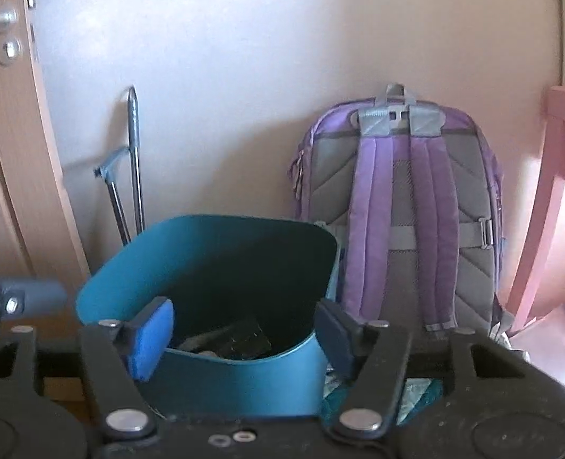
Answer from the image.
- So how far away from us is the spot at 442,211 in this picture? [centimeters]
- 53.5 centimeters from the camera.
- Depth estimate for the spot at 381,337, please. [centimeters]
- Its depth is about 9.0 centimeters.
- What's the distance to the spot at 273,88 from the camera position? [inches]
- I'd estimate 25.5 inches.
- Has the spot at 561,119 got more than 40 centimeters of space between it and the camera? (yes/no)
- yes
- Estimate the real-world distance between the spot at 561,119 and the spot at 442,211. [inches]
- approx 11.5 inches
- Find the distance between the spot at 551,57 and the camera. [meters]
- Around 0.546 meters.
